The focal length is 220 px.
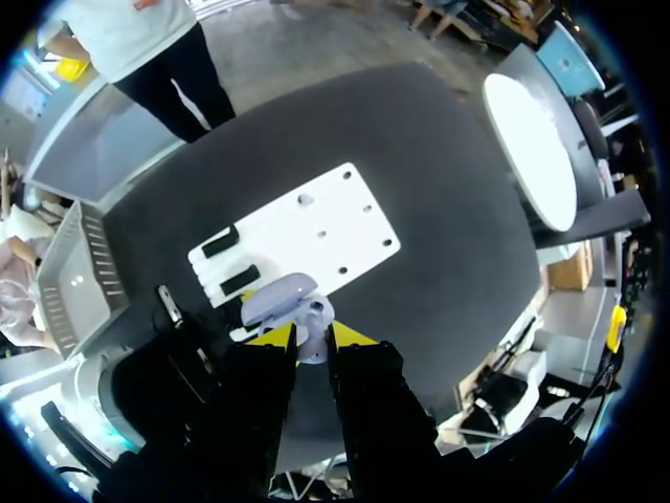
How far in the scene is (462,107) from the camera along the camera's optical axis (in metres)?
0.375

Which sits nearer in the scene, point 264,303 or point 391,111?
point 264,303

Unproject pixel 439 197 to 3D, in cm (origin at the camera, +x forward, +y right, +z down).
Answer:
(34.9, 20.8, -8.4)

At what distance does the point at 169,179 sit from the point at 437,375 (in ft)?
2.000

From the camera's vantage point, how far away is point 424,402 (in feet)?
1.033

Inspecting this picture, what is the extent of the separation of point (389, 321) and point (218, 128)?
44.7cm

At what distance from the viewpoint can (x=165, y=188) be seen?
0.315m

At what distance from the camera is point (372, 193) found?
340 mm

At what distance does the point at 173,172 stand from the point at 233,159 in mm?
122

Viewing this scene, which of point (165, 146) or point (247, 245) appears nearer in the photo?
point (247, 245)

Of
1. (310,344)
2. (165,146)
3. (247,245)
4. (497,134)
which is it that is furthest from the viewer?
(165,146)

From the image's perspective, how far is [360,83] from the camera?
36.2 cm

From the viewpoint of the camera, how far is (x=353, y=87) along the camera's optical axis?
1.180 feet

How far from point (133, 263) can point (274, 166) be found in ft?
1.036

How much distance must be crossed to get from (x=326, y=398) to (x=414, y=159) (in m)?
0.440

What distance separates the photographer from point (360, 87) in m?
0.361

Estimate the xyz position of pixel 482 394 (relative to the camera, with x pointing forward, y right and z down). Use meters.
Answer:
(0.957, 1.105, 1.035)

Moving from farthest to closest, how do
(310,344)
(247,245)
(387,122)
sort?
1. (387,122)
2. (247,245)
3. (310,344)

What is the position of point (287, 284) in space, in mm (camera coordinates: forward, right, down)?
(117, -19, 21)

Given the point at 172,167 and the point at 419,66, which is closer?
the point at 172,167

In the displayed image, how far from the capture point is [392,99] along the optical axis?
1.187ft

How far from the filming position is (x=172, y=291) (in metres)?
0.300

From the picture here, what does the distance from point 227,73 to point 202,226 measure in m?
1.482
